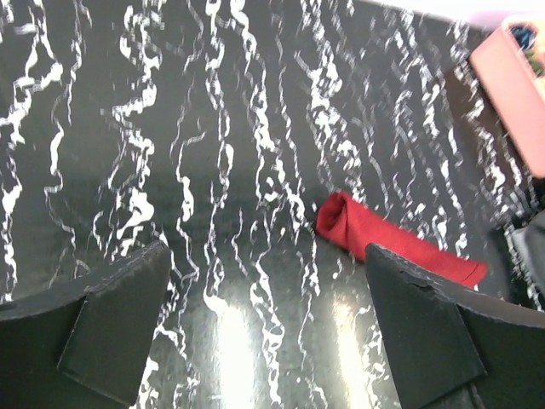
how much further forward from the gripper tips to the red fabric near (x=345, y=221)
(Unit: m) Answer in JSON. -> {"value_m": 0.172}
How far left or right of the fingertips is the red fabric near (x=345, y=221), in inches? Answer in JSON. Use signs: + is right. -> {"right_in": 3.5}
